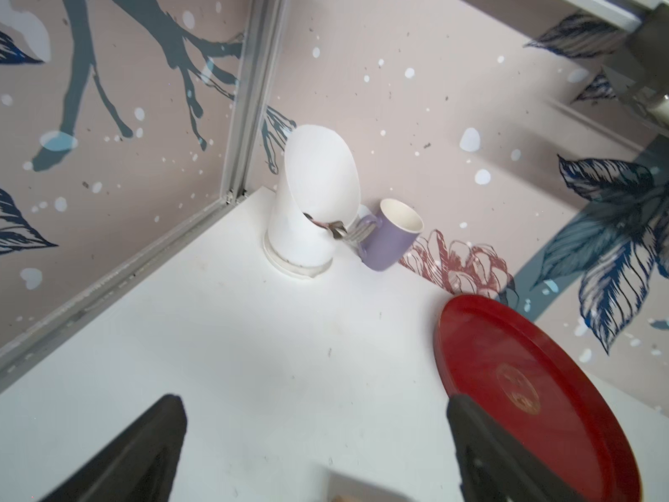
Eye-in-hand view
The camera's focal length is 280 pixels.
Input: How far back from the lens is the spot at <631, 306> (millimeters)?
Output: 517
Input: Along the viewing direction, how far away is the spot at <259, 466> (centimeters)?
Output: 25.2
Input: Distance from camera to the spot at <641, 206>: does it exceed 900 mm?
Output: nope
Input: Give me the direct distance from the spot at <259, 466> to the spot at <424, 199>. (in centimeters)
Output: 43.3
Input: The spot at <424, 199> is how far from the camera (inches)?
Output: 20.1
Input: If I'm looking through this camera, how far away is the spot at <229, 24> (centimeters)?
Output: 36.0
